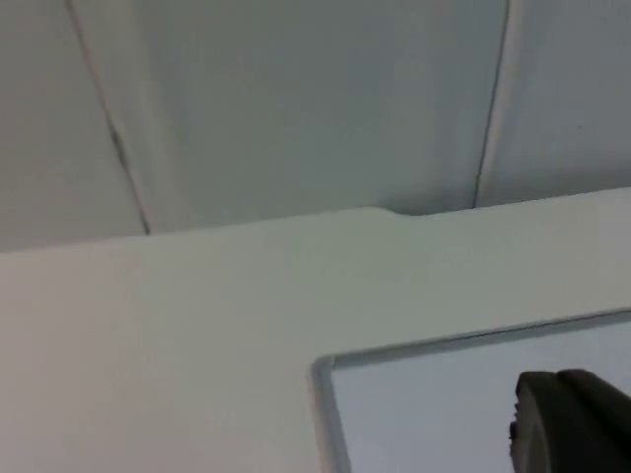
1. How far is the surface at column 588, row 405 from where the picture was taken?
Around 0.101 m
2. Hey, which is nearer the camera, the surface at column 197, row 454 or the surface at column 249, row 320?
The surface at column 197, row 454
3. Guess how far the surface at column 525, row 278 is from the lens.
Around 0.647 m
